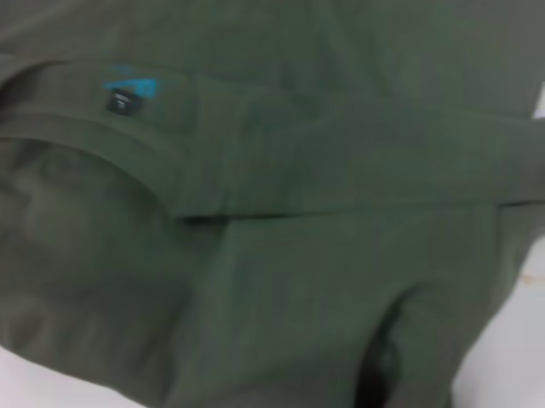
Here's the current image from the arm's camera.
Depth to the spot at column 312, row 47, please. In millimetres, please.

It's about 319 mm away.

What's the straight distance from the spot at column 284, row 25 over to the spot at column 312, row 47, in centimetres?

Just about 2.7 cm.

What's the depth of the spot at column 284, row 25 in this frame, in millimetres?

Its depth is about 332 mm.

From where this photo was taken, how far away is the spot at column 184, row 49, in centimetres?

It's roughly 33.9 cm from the lens.

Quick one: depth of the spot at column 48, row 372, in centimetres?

Somewhere near 24.6 cm.

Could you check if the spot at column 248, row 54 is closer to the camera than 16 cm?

No.

